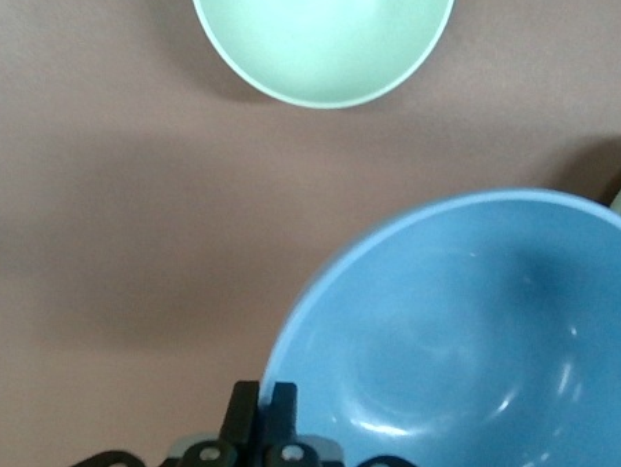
Is the gap between the camera and point (435, 130) smaller than 0.2 m?
no
Determine the distance from the blue bowl at (501, 362) to point (373, 462).
approx. 0.096 m
What's the camera depth reading for the blue bowl at (501, 362)?
approx. 0.193 m
If I'm looking through this camera, how far away is point (515, 423)?
approx. 0.191 m
